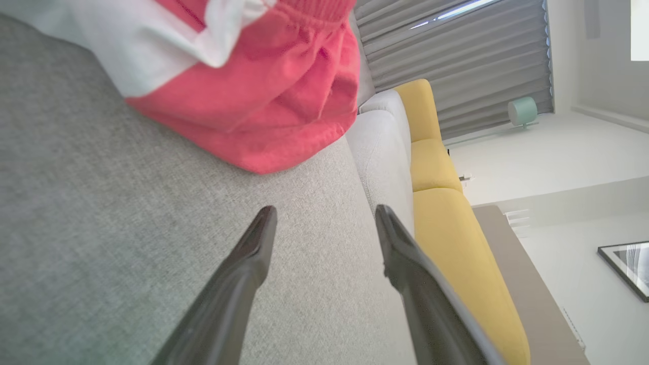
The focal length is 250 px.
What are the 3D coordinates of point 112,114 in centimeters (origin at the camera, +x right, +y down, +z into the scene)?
(-9.1, -3.4, 10.3)

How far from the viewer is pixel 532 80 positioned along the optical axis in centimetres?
291.1

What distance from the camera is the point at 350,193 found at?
0.352 m

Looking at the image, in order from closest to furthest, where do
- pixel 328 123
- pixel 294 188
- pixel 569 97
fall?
pixel 328 123
pixel 294 188
pixel 569 97

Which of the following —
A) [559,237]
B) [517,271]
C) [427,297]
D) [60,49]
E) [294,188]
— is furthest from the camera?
[559,237]

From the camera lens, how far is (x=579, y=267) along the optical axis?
54.68 inches

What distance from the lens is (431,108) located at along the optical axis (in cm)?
260.1

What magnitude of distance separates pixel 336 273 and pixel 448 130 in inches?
146.57

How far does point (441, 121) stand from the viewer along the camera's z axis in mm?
3383

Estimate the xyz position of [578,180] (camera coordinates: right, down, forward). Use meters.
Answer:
(1.784, -0.095, 1.664)

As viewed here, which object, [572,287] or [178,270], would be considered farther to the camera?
[572,287]

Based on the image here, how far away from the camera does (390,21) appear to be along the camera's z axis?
3032 millimetres

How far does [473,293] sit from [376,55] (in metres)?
3.237

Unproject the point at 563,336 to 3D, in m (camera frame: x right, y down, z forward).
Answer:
(0.921, 0.555, 0.903)

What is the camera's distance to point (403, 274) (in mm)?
77

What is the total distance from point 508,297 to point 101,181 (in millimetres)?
1134

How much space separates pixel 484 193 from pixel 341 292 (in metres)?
2.088

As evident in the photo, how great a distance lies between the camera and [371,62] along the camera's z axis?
3.287m

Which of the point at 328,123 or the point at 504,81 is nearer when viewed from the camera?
the point at 328,123

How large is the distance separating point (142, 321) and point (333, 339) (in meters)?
0.169

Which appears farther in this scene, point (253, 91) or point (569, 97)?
point (569, 97)

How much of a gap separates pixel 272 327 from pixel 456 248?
1.124 metres

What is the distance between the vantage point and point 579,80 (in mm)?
2744
